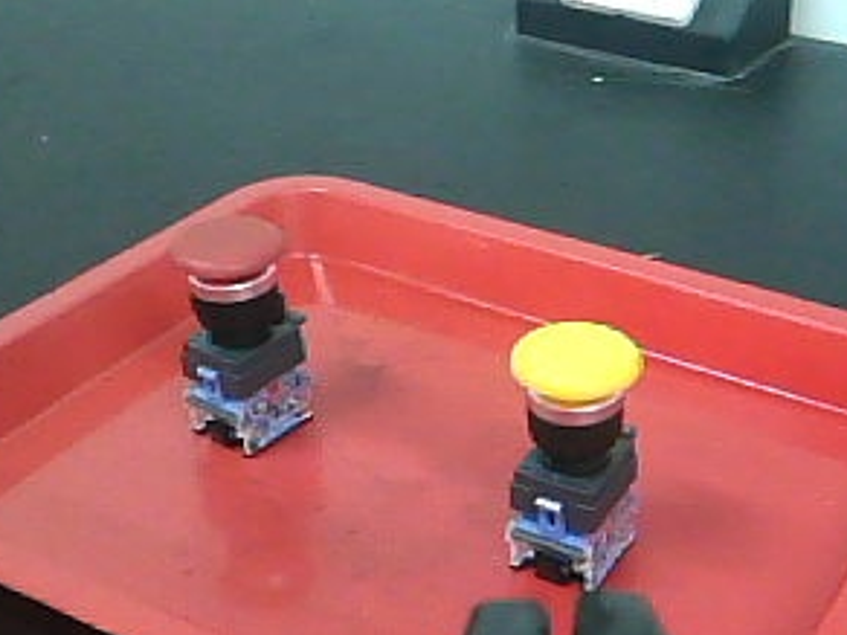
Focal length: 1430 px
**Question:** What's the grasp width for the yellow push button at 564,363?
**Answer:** About 3.8 centimetres

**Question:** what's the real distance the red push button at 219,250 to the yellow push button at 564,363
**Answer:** About 13.3 centimetres

